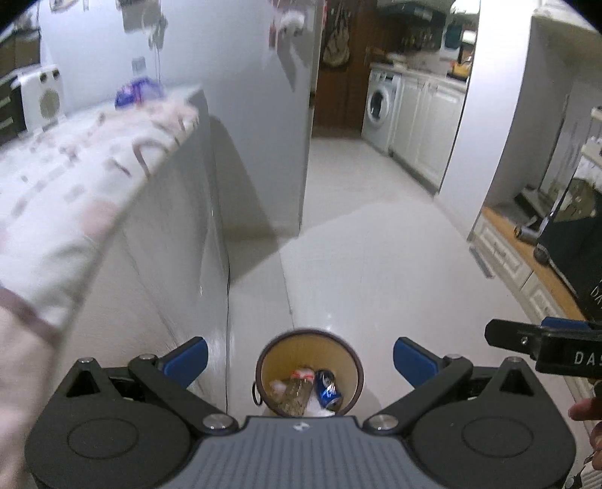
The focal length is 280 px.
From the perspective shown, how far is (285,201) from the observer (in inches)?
50.54

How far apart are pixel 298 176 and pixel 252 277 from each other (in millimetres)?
496

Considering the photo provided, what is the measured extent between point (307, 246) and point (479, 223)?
1057 mm

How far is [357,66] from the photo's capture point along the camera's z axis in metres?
2.480

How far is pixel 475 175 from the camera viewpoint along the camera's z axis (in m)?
1.383

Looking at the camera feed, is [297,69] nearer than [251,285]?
Yes

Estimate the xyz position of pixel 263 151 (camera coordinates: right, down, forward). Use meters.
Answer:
(-0.154, -0.512, 1.090)

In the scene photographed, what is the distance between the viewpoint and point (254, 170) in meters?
1.144

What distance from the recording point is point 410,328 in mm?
1049

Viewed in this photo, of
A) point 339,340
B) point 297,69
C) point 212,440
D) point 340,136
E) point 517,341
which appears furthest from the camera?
point 340,136

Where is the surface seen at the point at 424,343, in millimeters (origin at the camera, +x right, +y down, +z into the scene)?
(485, 272, 997)

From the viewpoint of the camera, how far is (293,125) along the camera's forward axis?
3.393 ft

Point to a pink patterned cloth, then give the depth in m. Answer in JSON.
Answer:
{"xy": [75, 188], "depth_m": 0.177}

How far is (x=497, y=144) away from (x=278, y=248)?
1355mm

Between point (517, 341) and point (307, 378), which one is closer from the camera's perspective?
point (517, 341)

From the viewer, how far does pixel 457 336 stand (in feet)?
3.343

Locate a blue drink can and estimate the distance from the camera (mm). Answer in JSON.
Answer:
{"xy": [328, 389], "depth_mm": 701}

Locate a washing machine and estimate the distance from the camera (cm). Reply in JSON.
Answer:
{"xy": [380, 104], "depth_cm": 231.9}

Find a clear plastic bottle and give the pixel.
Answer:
(297, 395)

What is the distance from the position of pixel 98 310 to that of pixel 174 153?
290 millimetres

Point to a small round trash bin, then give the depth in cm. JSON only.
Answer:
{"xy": [352, 367], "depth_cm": 65.8}

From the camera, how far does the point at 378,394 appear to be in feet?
2.768
